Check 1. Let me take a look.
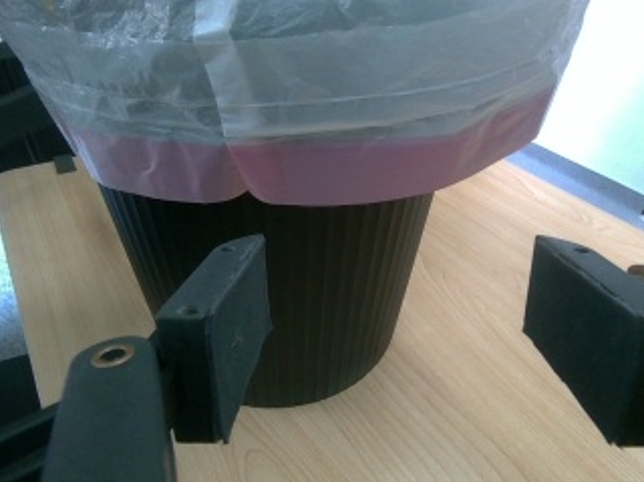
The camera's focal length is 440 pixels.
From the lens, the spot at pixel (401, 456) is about 29 cm away.
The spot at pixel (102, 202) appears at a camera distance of 51 cm.
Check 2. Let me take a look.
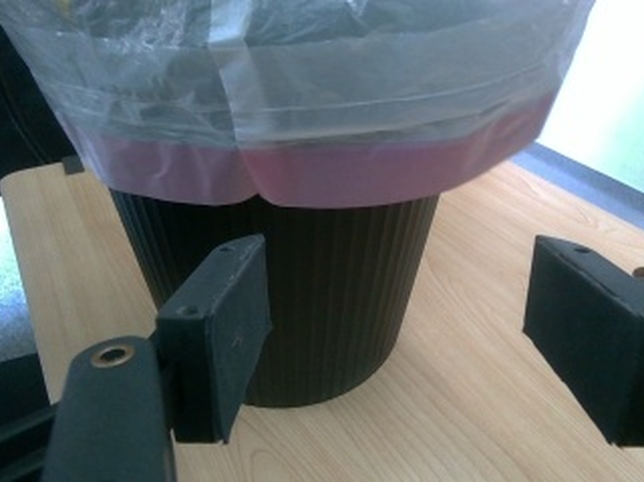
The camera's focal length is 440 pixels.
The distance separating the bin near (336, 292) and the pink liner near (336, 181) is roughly 11 cm.
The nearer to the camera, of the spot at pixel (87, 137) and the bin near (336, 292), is the spot at pixel (87, 137).
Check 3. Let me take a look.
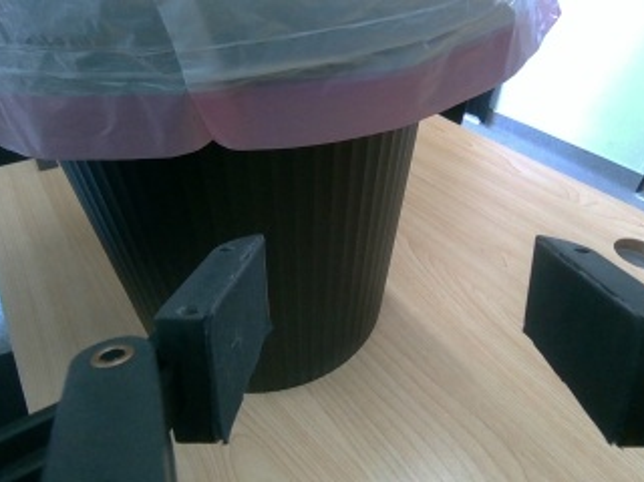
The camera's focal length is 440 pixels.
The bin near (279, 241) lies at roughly 22 cm from the camera.
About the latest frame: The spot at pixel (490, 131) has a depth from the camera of 196 cm.
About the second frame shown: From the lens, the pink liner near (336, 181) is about 14 cm away.
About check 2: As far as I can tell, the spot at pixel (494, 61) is 11 cm from the camera.
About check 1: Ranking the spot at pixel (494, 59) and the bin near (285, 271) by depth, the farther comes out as the bin near (285, 271).
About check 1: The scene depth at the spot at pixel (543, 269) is 10 cm.
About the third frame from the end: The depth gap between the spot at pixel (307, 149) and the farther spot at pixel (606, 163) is 152 cm.
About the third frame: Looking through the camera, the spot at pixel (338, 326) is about 29 cm away.
